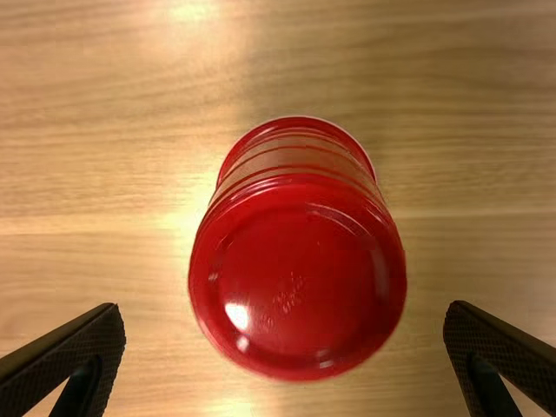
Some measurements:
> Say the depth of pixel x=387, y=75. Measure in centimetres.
18.3 centimetres.
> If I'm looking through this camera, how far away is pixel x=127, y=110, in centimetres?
19.2 centimetres.
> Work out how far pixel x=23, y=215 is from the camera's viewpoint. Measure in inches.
8.3 inches.
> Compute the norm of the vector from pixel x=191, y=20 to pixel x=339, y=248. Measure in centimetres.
15.5 centimetres.
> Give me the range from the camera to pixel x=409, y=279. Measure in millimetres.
213 millimetres.
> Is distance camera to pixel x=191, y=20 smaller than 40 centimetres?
Yes.
